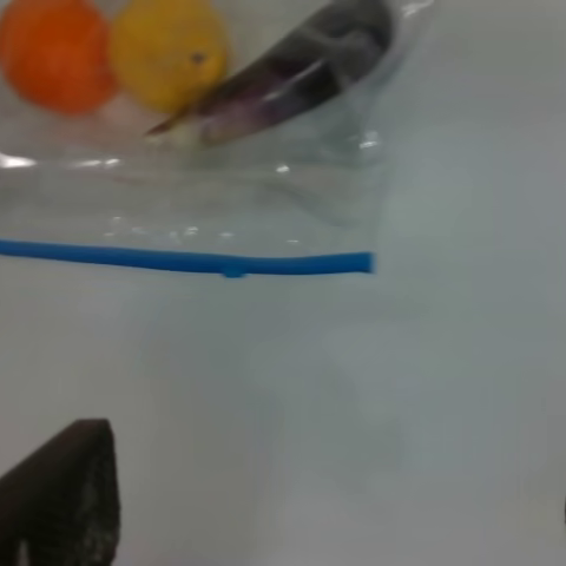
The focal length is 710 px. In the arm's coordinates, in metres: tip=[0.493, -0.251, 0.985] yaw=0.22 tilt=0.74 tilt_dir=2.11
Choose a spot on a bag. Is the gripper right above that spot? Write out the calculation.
Bag: pixel (179, 190)
Going straight down, the gripper lands at: (474, 496)
Error right in the picture ≈ -0.179 m
Error up in the picture ≈ 0.199 m
Picture right, in the arm's axes = (cos(yaw), sin(yaw)) = (cos(0.22), sin(0.22)) = (0.976, 0.218)
Picture up, in the arm's axes = (-sin(yaw), cos(yaw)) = (-0.218, 0.976)
Move = error right × picture right + error up × picture up = -0.179 × (0.976, 0.218) + 0.199 × (-0.218, 0.976) = (-0.218, 0.155) m
Goal = tip + move = (0.493, -0.251) + (-0.218, 0.155) = (0.275, -0.096) m
Distance to move = √((-0.218)² + 0.155²) = 0.267 m
Lined up (within 0.02 m)? 0.267 ≥ 0.02, so no
